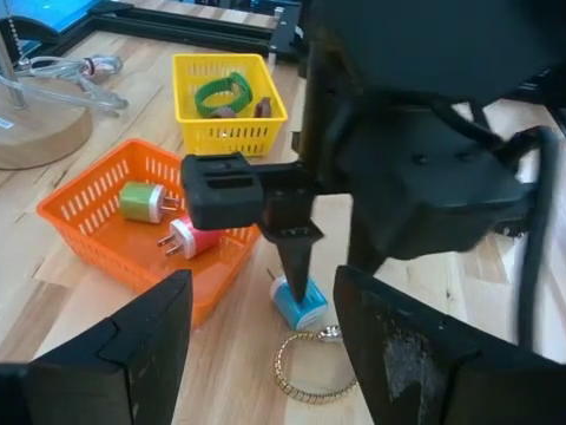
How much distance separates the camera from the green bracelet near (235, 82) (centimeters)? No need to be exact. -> ~45 centimeters
